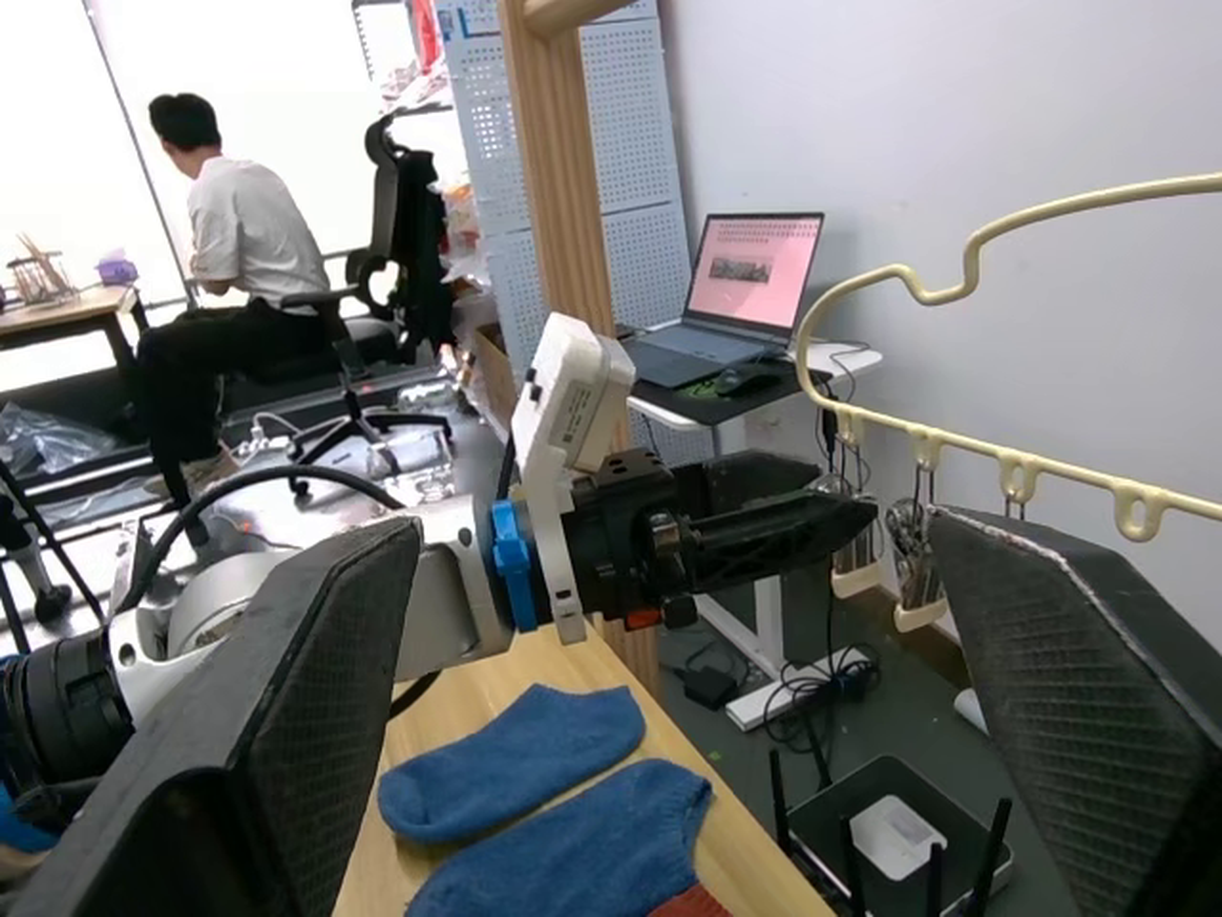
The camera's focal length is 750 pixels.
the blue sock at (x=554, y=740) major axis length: 18 centimetres
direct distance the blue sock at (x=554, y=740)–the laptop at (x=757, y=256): 126 centimetres
